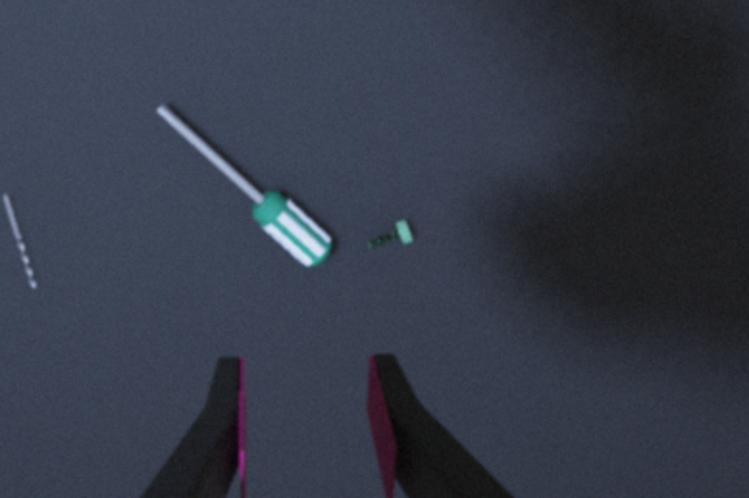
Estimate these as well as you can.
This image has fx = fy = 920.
[request] Which is closer, the screwdriver near x=268, y=206 or the drill bit near x=18, y=237, to the gripper fingertips? Reply in plain English.
[reply] Should be the screwdriver.
[request] Tell me how far into the scene the bolt sits, measured from the camera. In cm, please. Reply in plain English.
[reply] About 49 cm from the camera.
[request] left or right of the jaws: the point at x=682, y=68
Reply in plain English.
[reply] Right.
[request] Which way is the bolt, left or right of the gripper jaws? Reply in plain English.
[reply] Hmm, right.
[request] Give me the depth of the point at x=682, y=68. In cm, please. Reply in plain English.
[reply] Looks like 46 cm.
